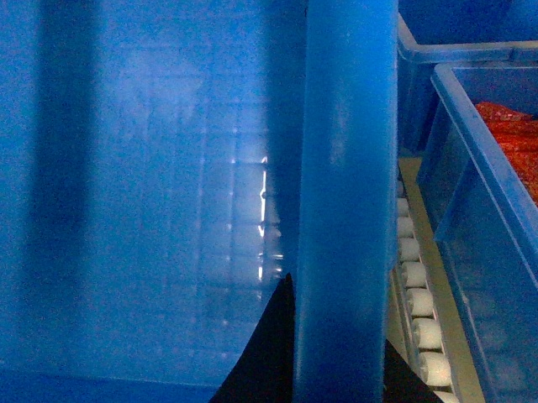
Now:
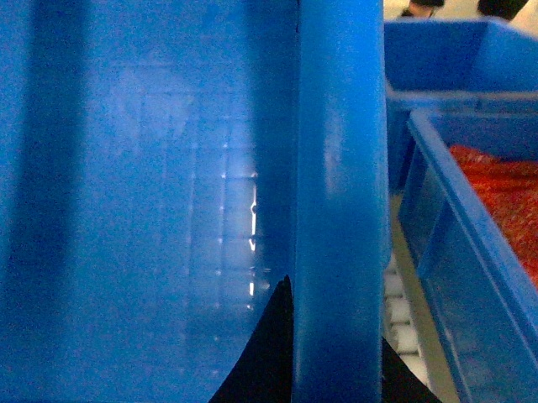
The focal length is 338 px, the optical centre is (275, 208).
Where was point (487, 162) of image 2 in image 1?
[516, 120]
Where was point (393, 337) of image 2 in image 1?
[408, 301]
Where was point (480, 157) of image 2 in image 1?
[509, 114]
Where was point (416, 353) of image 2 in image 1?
[431, 317]
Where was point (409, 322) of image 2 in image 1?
[425, 286]
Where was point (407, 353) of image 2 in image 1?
[422, 317]
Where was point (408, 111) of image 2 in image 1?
[432, 64]
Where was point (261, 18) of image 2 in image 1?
out of view
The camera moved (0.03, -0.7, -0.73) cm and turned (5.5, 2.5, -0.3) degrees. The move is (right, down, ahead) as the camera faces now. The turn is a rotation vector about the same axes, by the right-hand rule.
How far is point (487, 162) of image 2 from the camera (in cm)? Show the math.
In image 1: (516, 120)
Lens distortion: small
With the camera's turn undone = (516, 120) rotated by (-5.5, -2.5, 0.3) degrees = (490, 157)
Shift in y = 157 − 162 = -5 px, too small to triangulate
Estimated depth ≈ 44.9 cm
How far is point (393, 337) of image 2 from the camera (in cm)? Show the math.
In image 1: (408, 301)
Lens distortion: small
With the camera's turn undone = (408, 301) rotated by (-5.5, -2.5, 0.3) degrees = (395, 336)
Shift in x = 395 − 393 = 2 px, too small to triangulate
Estimated depth ≈ 39.9 cm
